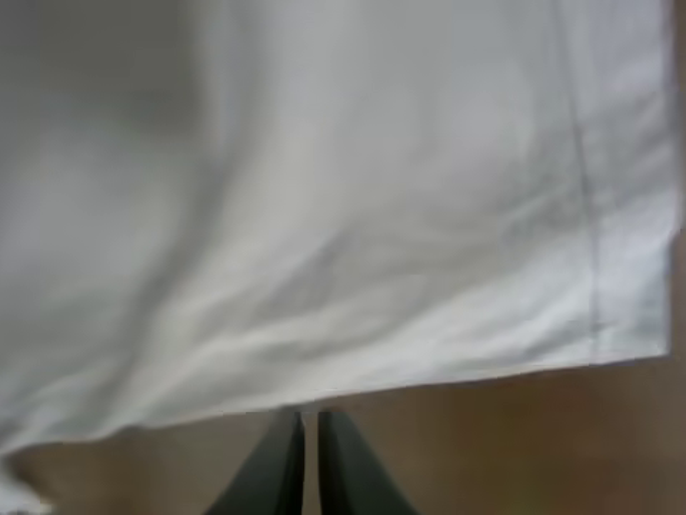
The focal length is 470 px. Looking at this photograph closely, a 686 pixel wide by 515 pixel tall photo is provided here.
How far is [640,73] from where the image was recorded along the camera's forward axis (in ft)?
0.39

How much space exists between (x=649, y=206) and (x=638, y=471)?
13.0cm

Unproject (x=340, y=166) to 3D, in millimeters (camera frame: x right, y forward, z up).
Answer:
(-1, 148, 29)

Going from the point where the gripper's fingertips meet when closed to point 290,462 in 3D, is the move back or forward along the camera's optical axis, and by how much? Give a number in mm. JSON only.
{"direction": "back", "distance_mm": 21}

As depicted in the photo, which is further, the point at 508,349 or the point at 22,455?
the point at 22,455

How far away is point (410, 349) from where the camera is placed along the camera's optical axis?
0.617 feet

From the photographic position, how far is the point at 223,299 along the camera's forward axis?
193mm

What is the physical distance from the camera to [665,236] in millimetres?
141

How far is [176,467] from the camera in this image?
0.946ft

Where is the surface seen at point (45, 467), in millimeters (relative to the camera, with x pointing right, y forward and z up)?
(-226, 334, -159)

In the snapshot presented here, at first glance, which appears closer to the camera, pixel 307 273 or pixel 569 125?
pixel 569 125

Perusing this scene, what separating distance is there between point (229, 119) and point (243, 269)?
0.06m

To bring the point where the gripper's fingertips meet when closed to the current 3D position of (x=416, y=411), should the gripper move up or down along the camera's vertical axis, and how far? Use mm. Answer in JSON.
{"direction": "down", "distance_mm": 34}

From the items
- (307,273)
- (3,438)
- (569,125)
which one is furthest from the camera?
(3,438)

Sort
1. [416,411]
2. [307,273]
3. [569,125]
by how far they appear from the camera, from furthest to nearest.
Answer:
[416,411] → [307,273] → [569,125]

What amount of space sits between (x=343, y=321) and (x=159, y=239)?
0.08 m

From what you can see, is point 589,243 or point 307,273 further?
point 307,273

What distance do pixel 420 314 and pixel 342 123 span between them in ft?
0.25

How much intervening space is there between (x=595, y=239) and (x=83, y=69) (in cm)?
17.1

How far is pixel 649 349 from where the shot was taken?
0.545 feet

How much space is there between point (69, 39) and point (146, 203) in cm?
5.9

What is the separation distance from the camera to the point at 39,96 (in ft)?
0.50

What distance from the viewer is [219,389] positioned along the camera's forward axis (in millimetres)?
230

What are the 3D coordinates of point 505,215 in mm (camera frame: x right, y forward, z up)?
(50, 147, 13)

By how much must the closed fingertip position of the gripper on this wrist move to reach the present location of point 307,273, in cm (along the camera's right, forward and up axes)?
(-0.7, 8.1, 2.8)

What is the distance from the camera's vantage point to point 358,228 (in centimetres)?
16.0

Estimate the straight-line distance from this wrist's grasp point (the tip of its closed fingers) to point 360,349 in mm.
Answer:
100
